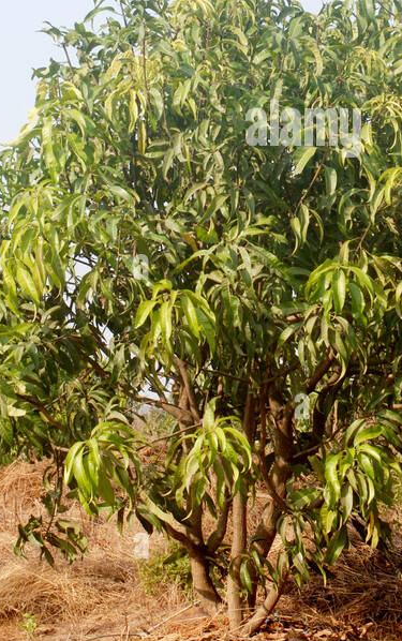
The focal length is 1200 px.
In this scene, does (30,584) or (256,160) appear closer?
(256,160)

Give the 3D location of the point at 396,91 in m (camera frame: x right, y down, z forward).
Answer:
(0.95, -1.12, 5.76)

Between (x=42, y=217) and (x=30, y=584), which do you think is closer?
(x=42, y=217)

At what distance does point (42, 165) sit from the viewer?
5898mm

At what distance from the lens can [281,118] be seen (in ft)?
17.3

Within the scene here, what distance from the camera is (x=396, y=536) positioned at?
952 centimetres

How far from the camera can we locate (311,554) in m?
6.24

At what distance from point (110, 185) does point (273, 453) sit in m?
2.17

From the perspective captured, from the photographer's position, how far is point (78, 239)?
520 centimetres

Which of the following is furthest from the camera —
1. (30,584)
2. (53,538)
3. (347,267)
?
(30,584)

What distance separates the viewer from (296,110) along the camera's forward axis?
5.20m

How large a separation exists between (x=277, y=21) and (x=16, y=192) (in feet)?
5.12

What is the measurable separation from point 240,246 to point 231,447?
847 mm

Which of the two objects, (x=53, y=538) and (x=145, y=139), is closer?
(x=145, y=139)

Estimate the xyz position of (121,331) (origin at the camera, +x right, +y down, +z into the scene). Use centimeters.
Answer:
(-38, 5, 592)

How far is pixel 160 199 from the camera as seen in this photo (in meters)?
5.83

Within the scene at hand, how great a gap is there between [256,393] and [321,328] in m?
1.12

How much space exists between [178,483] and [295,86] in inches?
78.2

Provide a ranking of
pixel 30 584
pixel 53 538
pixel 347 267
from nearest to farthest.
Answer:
pixel 347 267 < pixel 53 538 < pixel 30 584

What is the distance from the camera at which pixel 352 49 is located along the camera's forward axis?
568 centimetres

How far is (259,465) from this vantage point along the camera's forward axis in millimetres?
6343

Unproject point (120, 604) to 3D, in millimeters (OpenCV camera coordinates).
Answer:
(-527, 1886, 8409)

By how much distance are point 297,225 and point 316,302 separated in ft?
1.19
